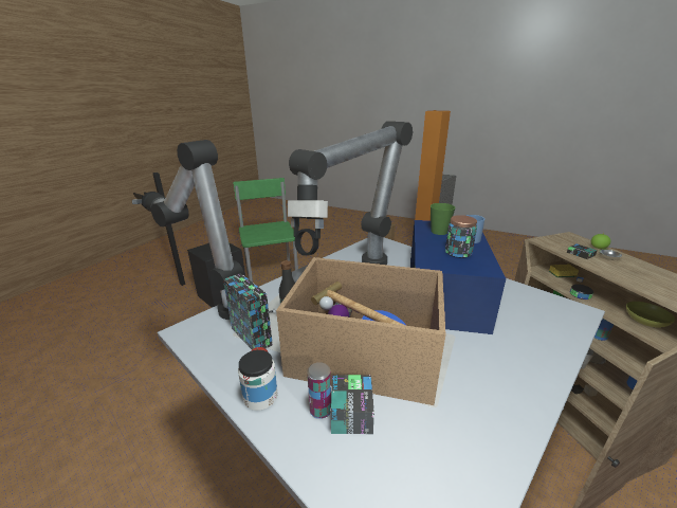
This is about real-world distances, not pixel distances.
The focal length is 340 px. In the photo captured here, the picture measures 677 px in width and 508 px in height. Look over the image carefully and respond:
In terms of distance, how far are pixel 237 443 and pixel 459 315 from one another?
49.21 inches

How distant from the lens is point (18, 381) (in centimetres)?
198.0

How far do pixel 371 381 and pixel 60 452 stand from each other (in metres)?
1.685

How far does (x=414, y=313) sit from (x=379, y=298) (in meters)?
0.119

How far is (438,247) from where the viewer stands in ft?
3.898

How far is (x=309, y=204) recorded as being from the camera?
110.7 cm

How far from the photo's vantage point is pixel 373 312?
92.1cm

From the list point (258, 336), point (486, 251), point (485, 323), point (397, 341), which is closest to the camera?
point (397, 341)

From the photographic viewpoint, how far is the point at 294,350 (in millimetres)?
873

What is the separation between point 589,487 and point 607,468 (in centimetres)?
9.1

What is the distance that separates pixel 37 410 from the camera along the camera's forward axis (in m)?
1.800

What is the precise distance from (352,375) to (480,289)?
18.67 inches

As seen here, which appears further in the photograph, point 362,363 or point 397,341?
point 362,363

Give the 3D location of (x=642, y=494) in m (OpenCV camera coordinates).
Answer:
(1.263, 0.999, 1.403)

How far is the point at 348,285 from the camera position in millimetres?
1088

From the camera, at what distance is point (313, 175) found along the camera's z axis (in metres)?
1.105

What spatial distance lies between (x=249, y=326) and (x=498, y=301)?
0.747m

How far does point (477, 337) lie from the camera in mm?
1068

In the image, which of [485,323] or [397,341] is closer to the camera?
[397,341]

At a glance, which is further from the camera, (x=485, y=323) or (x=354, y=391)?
(x=485, y=323)

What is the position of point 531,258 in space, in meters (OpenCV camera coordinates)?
(1.011, 0.025, 1.770)

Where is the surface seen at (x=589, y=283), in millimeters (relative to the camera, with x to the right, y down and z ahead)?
(1219, 141, 1640)

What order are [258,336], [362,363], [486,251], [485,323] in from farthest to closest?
[486,251] → [485,323] → [258,336] → [362,363]
